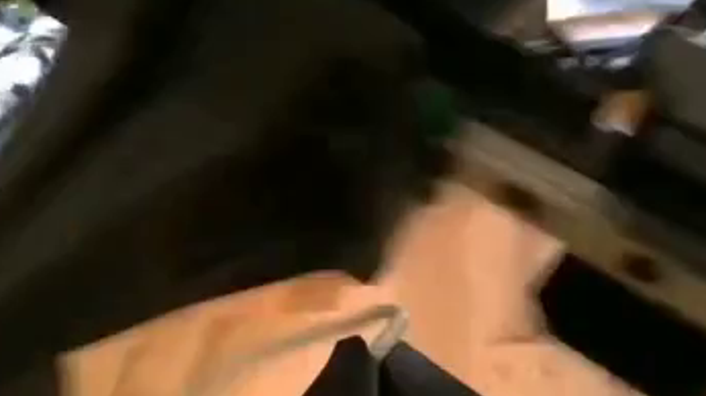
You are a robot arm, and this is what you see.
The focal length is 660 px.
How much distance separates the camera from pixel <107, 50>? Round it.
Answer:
Approximately 10 centimeters.
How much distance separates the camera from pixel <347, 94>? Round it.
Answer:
Approximately 10 centimeters.
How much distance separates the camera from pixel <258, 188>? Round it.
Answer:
Approximately 10 centimeters.
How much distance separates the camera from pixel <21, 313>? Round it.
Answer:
Approximately 9 centimeters.
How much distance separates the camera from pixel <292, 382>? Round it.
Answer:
Approximately 39 centimeters.
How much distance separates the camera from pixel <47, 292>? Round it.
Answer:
Approximately 9 centimeters.
